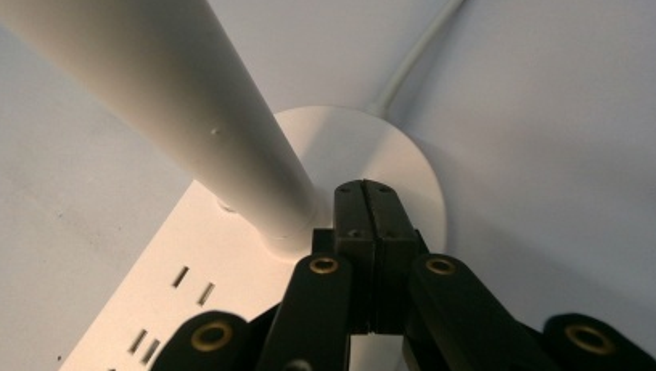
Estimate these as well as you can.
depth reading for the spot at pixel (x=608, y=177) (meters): 0.135
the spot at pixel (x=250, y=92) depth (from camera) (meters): 0.063
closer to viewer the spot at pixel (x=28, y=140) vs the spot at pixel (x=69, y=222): spot at pixel (x=69, y=222)
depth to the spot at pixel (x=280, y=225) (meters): 0.098
